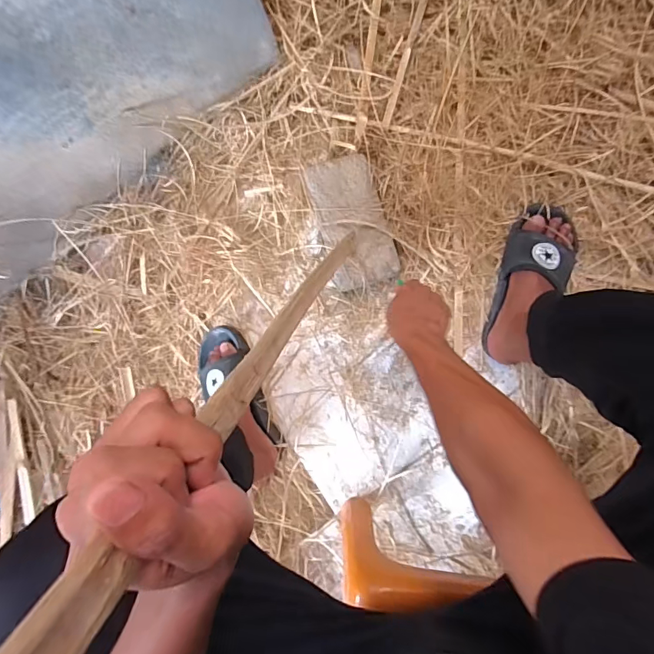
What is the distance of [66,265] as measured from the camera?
0.845 meters

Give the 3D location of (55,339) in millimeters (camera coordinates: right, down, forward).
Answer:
(-532, 21, 889)

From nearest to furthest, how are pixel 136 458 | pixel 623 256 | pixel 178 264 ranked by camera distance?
1. pixel 136 458
2. pixel 623 256
3. pixel 178 264

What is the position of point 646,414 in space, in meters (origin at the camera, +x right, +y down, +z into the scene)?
(0.257, 0.069, 0.351)

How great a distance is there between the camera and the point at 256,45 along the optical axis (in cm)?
69.1

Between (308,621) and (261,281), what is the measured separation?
510 millimetres

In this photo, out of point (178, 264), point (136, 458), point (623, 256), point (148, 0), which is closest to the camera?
point (136, 458)

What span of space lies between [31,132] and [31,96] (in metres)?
0.059

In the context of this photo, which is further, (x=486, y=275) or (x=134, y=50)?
(x=486, y=275)

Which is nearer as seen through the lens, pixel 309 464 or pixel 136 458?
pixel 136 458

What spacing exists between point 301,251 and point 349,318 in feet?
0.469

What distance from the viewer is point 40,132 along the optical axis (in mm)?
601

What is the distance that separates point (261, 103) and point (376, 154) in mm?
230

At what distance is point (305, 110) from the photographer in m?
0.740

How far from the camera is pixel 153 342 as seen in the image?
0.814m

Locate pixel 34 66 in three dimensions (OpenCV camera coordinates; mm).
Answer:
(-348, -312, 514)

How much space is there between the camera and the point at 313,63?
0.712 metres

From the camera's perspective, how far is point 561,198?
26.63 inches

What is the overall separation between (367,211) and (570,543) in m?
0.550

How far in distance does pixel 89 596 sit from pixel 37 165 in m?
0.693

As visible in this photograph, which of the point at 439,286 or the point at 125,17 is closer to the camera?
the point at 125,17

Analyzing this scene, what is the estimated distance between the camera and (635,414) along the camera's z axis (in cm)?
36.7

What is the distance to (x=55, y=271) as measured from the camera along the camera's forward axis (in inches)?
33.84
